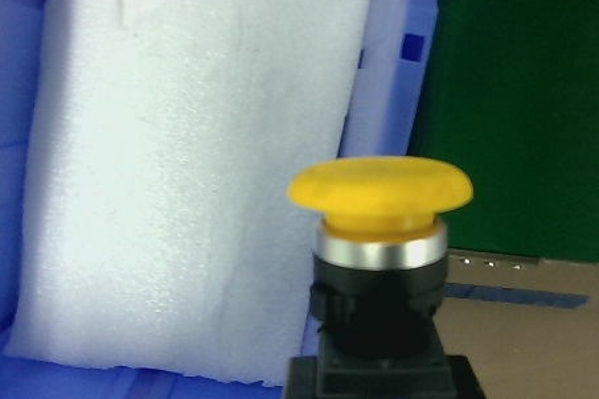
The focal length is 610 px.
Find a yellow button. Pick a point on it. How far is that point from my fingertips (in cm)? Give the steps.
Where the fingertips would meet: at (376, 396), depth ≈ 16.0 cm
Yellow button: at (388, 200), depth ≈ 12.4 cm
Ahead = object depth - fingertip depth = 12.4 - 16.0 = -3.6 cm
Right of the fingertips ≈ 0.0 cm
Down from the fingertips ≈ -5.3 cm
Distance = sqrt(ahead^2 + right^2 + down^2) = sqrt((-3.6)^2 + 0.0^2 + (-5.3)^2) = 6.4 cm
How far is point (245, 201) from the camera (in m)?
0.35
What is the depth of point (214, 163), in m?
0.34
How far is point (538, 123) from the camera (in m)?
0.32
